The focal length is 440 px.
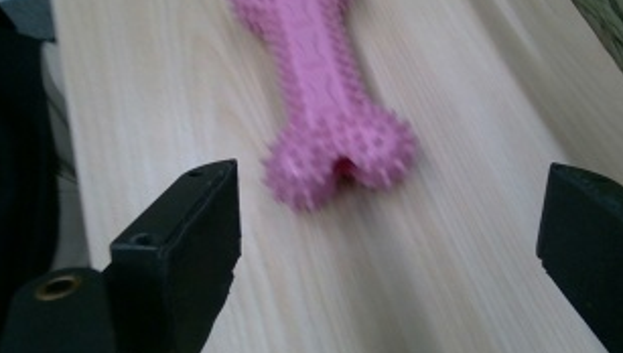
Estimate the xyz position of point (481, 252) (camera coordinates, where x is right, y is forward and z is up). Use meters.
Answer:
(0.066, 0.166, -0.029)

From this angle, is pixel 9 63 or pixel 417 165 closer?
pixel 417 165

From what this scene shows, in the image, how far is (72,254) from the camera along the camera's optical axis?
281 millimetres

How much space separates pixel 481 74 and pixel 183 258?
6.38 inches

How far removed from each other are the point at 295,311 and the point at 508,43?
0.148 metres

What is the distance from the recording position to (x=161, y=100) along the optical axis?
8.26 inches

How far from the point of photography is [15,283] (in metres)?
0.260

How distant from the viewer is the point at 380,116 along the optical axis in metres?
0.160

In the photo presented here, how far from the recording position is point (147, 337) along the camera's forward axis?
0.071 m

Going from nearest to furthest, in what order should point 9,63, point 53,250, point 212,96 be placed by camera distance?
point 212,96, point 53,250, point 9,63

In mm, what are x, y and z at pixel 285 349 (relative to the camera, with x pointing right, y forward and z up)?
(-9, 167, -64)

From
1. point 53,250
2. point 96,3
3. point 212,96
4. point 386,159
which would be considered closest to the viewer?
point 386,159

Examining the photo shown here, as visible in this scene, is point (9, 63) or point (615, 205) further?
point (9, 63)

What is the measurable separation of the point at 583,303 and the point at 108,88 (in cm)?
21.2

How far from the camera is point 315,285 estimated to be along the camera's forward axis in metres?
0.173

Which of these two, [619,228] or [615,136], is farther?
[615,136]

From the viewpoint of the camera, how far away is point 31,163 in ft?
0.929

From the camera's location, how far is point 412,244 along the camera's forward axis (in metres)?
0.171

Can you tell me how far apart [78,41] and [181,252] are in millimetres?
201

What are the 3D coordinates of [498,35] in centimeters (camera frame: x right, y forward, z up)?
(8.6, 19.3, 6.5)

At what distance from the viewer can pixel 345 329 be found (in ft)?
0.544

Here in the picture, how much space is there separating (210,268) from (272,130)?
12.0cm

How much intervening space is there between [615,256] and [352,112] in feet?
0.343
